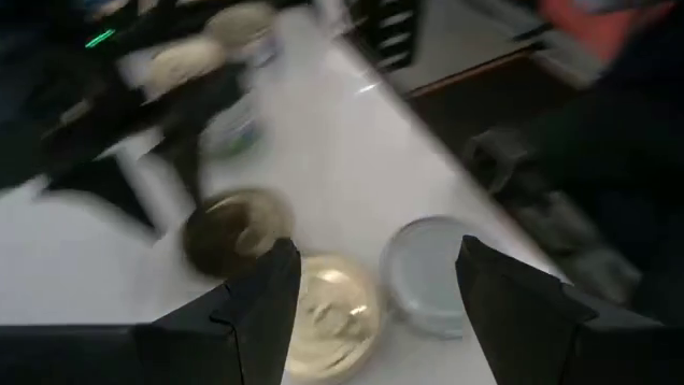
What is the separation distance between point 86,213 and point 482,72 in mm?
1903

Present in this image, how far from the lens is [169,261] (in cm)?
29.7

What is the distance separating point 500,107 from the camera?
1.654 metres

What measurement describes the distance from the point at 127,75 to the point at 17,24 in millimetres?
51

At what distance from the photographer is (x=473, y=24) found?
213.1 centimetres

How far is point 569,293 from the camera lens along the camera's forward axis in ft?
0.223

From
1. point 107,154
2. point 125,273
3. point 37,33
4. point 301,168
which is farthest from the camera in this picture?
point 301,168

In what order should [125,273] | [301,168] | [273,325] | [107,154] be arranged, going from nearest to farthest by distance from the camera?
[273,325], [107,154], [125,273], [301,168]

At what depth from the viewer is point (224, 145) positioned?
1.164 feet

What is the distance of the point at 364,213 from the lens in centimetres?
31.9

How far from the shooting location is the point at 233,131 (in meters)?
0.349

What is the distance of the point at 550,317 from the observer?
2.47 inches

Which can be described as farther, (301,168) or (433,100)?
(433,100)

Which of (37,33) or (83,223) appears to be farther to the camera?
(83,223)

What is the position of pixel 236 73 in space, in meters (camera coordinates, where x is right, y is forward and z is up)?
(-0.065, 0.215, 0.073)

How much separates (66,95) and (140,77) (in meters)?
0.315

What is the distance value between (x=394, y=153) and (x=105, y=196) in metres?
0.252

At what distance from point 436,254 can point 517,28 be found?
2278 mm

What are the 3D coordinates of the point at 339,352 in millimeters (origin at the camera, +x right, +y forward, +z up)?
(-2, 208, -96)

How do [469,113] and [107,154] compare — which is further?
[469,113]

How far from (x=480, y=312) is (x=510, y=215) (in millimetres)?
248

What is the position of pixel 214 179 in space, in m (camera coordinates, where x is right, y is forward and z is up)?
(-0.127, 0.348, 0.013)

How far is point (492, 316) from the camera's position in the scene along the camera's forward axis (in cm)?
8.3
